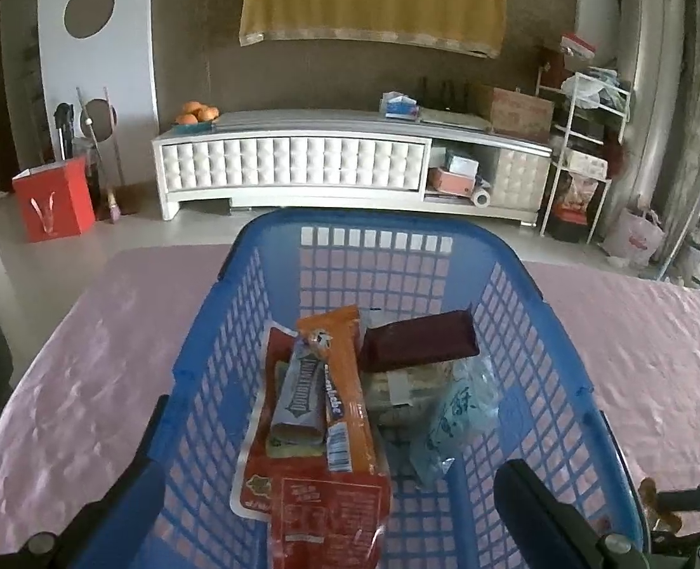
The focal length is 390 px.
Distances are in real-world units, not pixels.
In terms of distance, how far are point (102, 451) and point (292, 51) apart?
1.723m

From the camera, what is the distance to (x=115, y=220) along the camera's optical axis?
1.536 m

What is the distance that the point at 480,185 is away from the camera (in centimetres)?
160.4

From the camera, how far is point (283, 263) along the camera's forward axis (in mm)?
263

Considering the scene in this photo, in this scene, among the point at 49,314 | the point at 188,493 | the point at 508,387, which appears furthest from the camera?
the point at 49,314

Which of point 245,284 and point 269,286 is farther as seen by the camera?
point 269,286

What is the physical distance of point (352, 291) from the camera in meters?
0.284

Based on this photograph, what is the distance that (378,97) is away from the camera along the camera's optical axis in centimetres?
164.0

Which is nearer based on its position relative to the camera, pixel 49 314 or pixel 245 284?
pixel 245 284

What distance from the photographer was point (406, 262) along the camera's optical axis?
10.79 inches

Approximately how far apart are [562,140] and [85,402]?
182.0 cm

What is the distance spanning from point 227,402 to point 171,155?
1504 mm

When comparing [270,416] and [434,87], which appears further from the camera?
[434,87]

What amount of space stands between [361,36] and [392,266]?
5.143 ft

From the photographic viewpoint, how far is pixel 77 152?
1.453 m

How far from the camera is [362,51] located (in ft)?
4.965

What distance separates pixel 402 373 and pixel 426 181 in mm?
1526

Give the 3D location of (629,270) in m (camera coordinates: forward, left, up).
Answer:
(1.504, -1.328, 0.125)

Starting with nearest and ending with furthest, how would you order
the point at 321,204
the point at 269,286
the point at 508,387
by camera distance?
the point at 508,387 < the point at 269,286 < the point at 321,204

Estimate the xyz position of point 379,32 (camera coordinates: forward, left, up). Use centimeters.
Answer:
(142.1, -14.1, 109.8)

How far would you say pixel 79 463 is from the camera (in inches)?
8.13

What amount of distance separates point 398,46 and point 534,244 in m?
1.059

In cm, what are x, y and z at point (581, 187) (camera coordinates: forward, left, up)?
(152.7, -105.9, 48.2)
